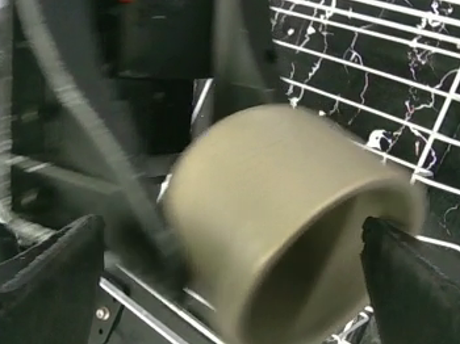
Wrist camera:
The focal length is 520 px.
Q1. Please state where the small grey-brown cup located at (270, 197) is relative to the camera as three numbers (x, y, z) in millimetres, using axes x right, y down, z forward.
A1. (8, 8, 118)

